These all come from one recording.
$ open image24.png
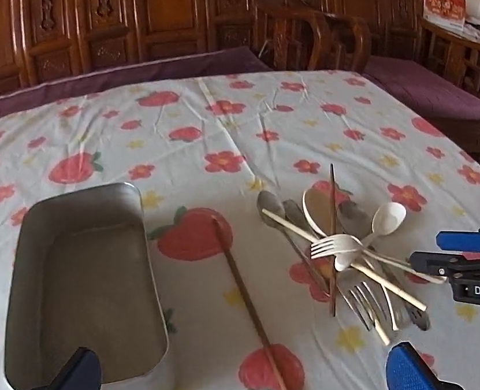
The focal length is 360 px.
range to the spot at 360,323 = 10.9 in
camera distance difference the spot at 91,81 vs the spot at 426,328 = 32.6 in
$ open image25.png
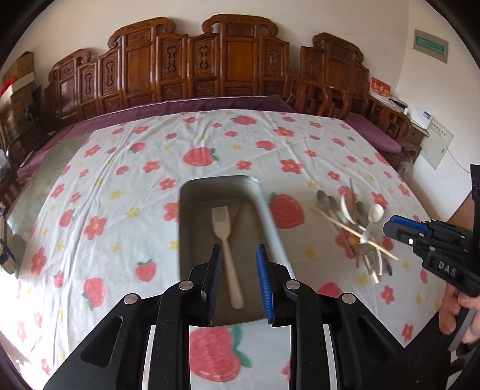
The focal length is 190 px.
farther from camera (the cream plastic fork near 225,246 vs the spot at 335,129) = the spot at 335,129
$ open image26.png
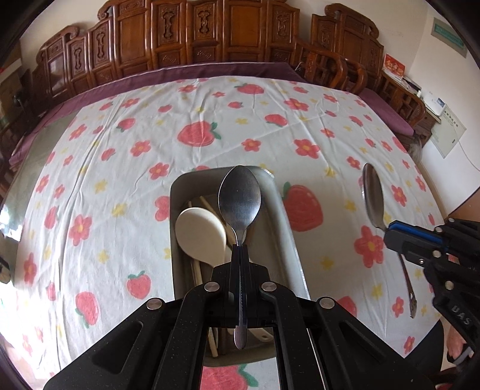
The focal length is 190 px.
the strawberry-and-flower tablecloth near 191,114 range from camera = 14.3 in
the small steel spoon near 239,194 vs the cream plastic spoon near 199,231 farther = the cream plastic spoon
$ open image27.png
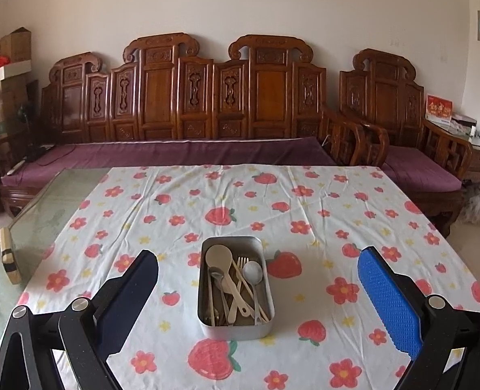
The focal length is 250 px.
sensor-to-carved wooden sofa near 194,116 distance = 57.5 in
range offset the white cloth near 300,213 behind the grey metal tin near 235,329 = 12.8 in
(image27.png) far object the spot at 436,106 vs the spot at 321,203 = the spot at 436,106
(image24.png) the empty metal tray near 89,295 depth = 11.6 in
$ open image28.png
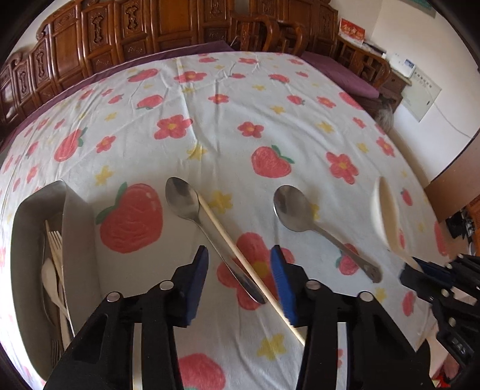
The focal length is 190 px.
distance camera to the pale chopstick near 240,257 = 6.2 in
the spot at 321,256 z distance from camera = 6.5 in
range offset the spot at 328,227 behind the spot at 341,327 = 2.0 in
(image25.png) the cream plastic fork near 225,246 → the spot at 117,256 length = 6.8 in
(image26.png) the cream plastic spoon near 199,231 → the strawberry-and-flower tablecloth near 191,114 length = 11.5 in
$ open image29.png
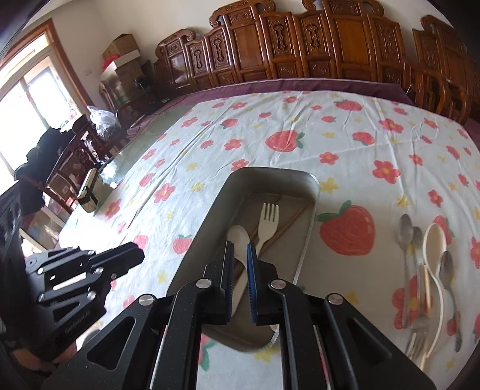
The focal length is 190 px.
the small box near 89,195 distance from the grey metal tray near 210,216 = 18.8 in
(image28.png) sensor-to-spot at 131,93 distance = 10.9 in
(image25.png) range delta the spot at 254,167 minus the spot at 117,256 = 6.2 in
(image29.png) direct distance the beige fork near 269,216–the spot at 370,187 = 6.6 in
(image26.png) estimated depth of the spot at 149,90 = 17.0 in
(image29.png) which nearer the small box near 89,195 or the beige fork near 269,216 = the beige fork
